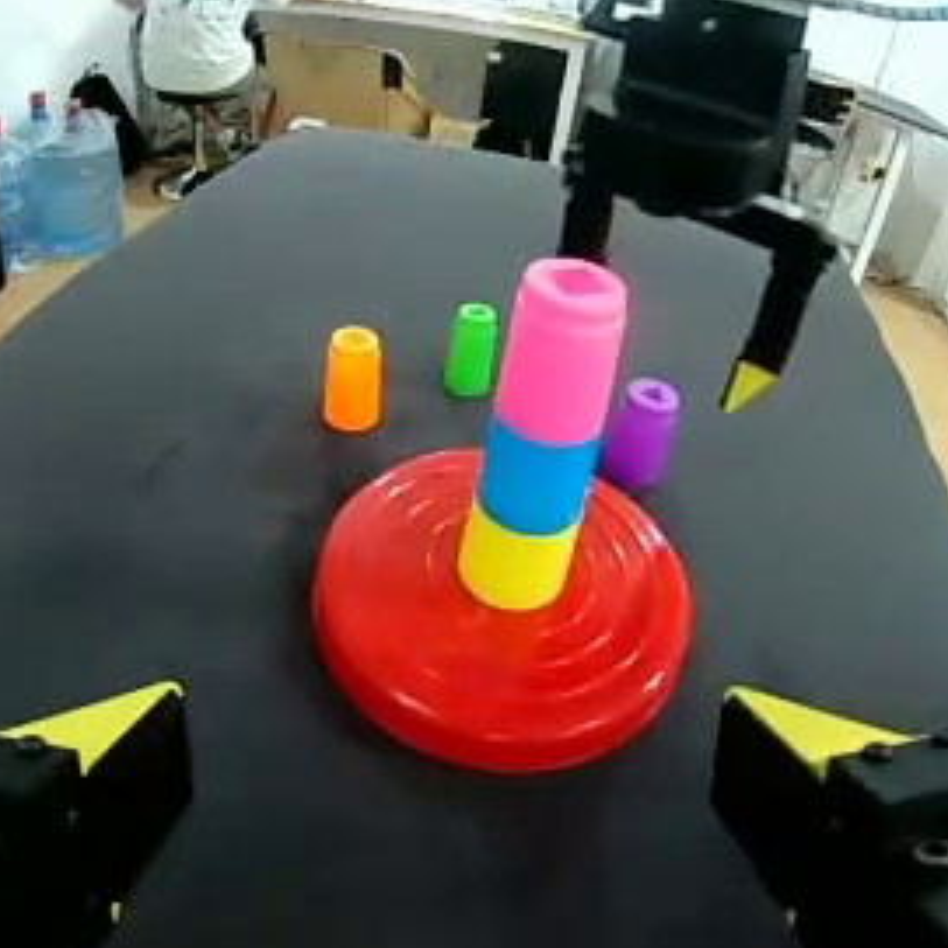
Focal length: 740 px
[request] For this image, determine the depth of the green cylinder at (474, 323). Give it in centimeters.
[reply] 43.9 centimeters from the camera.
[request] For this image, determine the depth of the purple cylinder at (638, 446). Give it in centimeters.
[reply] 39.6 centimeters from the camera.
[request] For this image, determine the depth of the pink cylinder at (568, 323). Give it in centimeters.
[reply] 22.8 centimeters from the camera.
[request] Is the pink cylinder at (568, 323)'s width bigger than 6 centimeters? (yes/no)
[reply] No
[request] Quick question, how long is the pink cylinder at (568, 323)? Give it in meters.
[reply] Roughly 0.063 meters.
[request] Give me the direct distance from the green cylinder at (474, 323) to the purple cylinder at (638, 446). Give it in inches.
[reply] It's about 4.8 inches.
